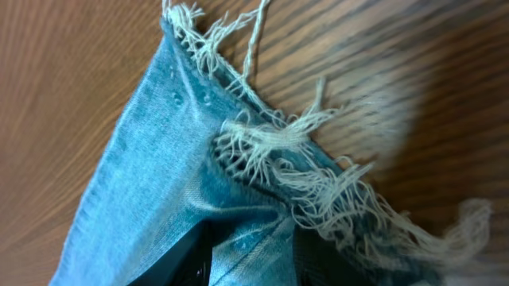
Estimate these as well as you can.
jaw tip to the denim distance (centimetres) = 5.9
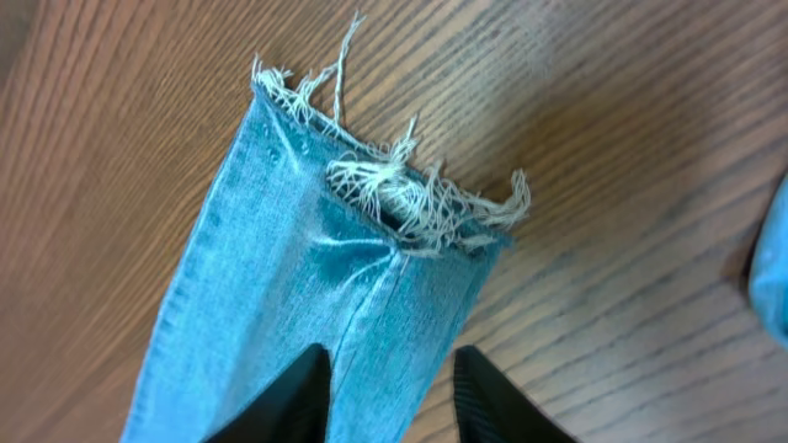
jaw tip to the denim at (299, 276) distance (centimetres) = 11.2
